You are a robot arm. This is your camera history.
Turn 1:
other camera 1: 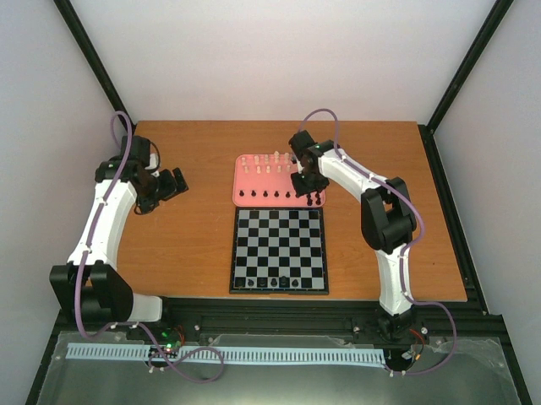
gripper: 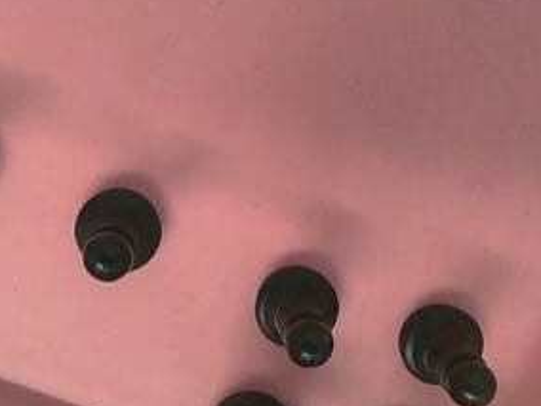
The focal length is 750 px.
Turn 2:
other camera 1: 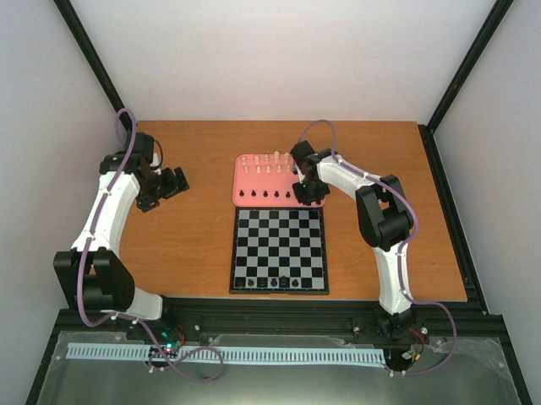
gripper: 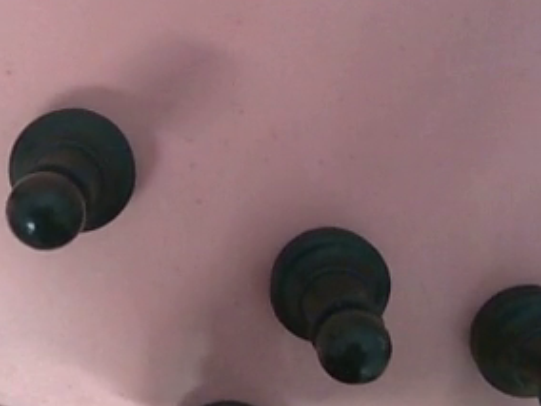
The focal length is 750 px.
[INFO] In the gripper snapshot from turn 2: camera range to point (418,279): 104 millimeters
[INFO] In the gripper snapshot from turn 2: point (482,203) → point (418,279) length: 13 millimeters
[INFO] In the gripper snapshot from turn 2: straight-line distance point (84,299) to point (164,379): 16 millimeters
